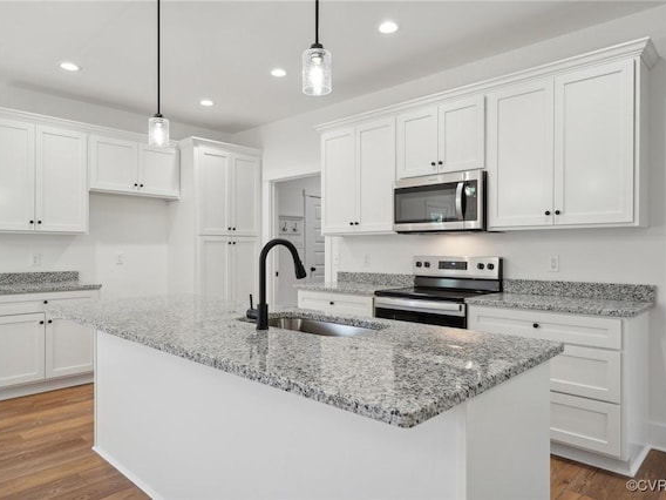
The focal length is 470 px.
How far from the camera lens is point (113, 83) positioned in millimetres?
4033

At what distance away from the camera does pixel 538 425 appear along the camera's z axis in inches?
54.0

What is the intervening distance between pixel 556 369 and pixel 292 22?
2637 mm

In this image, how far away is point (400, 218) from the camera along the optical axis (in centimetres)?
368

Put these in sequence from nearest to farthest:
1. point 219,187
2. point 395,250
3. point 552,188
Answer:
point 552,188 → point 395,250 → point 219,187

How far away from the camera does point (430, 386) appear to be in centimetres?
101

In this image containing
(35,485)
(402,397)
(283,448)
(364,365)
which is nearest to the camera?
(402,397)

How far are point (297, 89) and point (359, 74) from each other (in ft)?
2.16

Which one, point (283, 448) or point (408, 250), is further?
point (408, 250)

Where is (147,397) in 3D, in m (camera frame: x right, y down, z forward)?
(-0.84, 0.66, 2.09)

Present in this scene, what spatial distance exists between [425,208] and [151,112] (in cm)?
314

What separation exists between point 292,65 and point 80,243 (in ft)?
8.78

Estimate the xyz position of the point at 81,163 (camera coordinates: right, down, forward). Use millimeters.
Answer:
(-2291, -785, 4210)

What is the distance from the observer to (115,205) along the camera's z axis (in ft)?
15.7

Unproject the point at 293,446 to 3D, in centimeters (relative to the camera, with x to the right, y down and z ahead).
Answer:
(-12, 60, 142)

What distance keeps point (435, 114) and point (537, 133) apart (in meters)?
0.77

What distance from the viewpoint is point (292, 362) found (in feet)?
4.07

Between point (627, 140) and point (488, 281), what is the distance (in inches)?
50.2

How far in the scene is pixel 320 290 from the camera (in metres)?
3.92

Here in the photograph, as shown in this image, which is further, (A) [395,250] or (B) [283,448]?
(A) [395,250]

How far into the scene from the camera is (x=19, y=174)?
12.6 feet

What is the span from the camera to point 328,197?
4.25 metres

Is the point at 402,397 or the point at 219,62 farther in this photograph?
the point at 219,62
